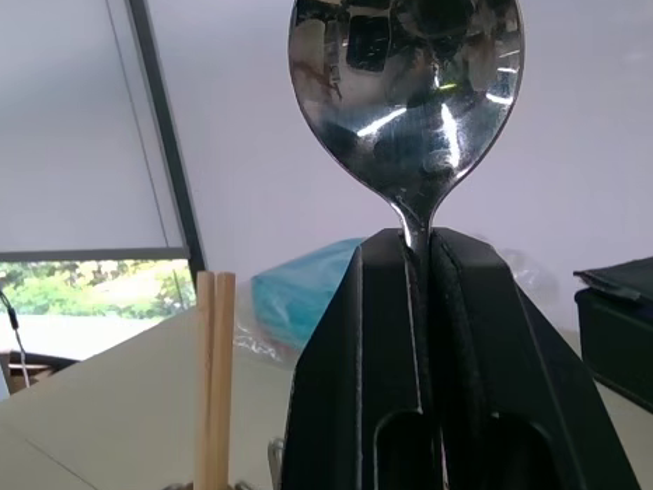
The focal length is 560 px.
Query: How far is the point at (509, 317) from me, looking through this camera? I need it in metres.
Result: 0.069
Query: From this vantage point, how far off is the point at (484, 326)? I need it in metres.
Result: 0.067
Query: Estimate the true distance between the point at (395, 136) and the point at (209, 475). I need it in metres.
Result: 0.184
